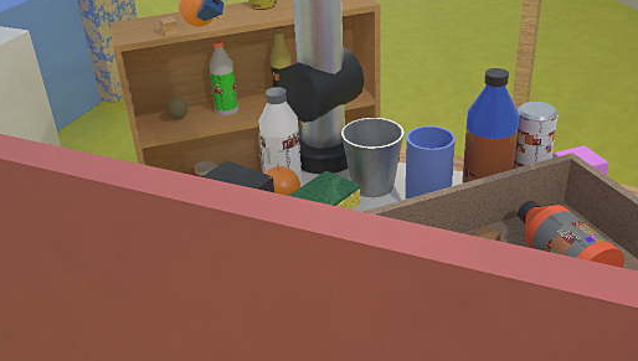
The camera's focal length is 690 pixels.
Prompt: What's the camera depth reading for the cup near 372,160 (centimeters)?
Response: 97.3

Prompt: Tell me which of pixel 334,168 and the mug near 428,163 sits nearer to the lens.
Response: mug near 428,163

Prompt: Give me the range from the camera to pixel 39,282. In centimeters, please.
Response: 39.2

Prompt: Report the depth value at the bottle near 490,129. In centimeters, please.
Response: 90.8

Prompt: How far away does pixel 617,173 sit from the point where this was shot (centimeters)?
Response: 272.7

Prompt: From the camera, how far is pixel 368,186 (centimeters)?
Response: 100.7

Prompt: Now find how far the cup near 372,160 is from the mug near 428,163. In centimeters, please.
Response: 8.5

